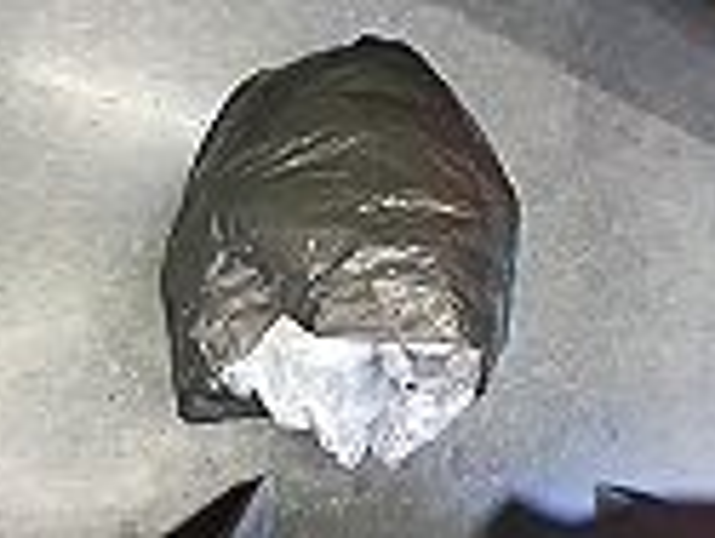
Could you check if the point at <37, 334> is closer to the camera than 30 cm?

no

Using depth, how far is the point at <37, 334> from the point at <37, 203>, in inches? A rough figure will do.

5

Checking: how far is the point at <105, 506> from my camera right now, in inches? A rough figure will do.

19

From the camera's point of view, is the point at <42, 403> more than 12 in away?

yes

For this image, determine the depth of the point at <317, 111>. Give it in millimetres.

361

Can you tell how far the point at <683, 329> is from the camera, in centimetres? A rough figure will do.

78

